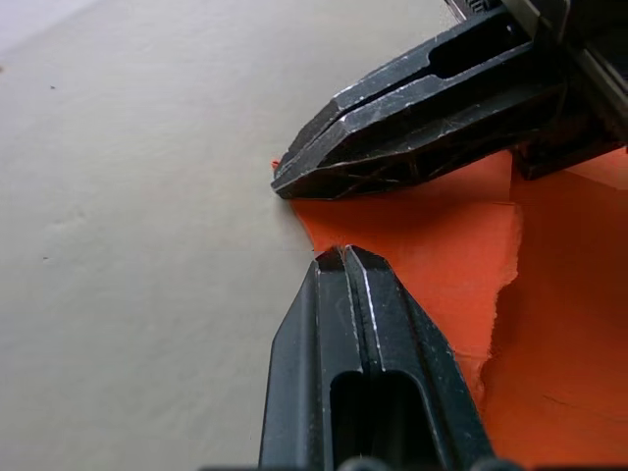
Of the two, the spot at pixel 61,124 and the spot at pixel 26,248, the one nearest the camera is the spot at pixel 26,248.
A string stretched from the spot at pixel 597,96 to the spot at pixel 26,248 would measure 140 mm.
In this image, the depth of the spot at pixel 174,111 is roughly 136 mm.
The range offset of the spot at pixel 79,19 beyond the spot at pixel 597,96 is 85 mm.
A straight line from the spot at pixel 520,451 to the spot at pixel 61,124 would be 159 mm long.
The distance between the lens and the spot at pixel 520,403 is 85 mm.
